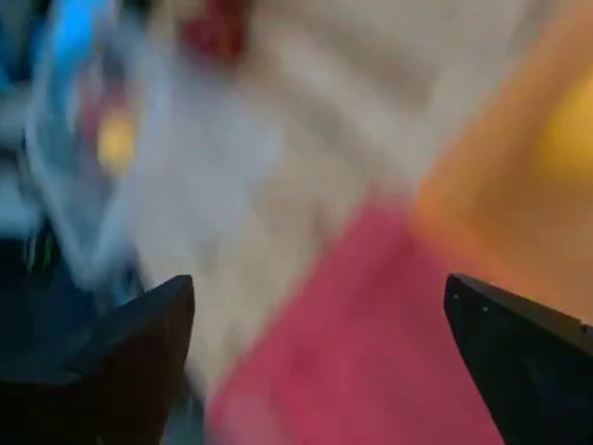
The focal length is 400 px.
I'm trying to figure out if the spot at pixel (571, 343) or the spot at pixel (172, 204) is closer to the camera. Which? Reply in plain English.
The spot at pixel (571, 343) is closer to the camera.

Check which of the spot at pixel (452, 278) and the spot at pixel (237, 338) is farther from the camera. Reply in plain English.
Farther: the spot at pixel (237, 338)

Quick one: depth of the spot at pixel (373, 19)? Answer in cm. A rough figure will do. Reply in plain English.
About 32 cm.

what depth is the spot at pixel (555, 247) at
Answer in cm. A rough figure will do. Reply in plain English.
That's 24 cm.

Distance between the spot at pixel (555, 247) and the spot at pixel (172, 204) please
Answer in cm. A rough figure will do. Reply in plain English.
The distance is about 41 cm.

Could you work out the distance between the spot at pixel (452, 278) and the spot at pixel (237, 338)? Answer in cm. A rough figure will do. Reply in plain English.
They're about 35 cm apart.

